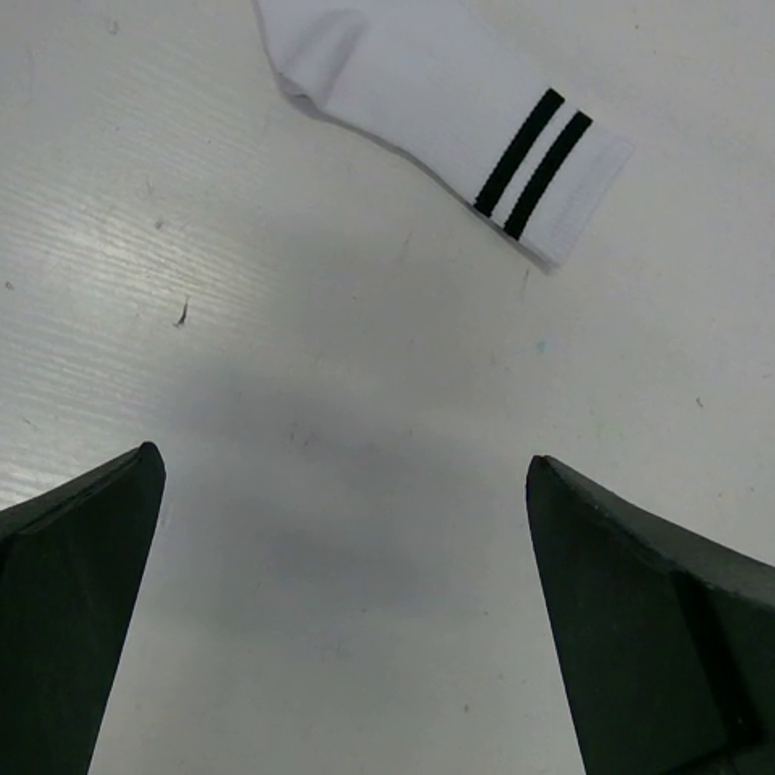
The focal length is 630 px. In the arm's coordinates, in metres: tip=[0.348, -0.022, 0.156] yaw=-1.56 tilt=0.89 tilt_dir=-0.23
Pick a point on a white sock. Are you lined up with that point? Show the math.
White sock: at (415, 73)
Going straight down, the gripper lands at: (268, 422)
Gap right in the image ≈ 0.063 m
Gap up in the image ≈ 0.160 m
Image right, in the arm's axes = (cos(yaw), sin(yaw)) = (cos(-1.56), sin(-1.56)) = (0.011, -1.000)
Image up, in the arm's axes = (-sin(yaw), cos(yaw)) = (1.000, 0.011)
Move = gap right * image right + gap up * image up = 0.063 * (0.011, -1.000) + 0.160 * (1.000, 0.011) = (0.161, -0.061) m
Goal = tip + move = (0.348, -0.022) + (0.161, -0.061) = (0.509, -0.083) m
Distance to move = sqrt(0.161^2 + (-0.061)^2) = 0.172 m
Lined up (within 0.02 m)? 0.172 >= 0.02, so no
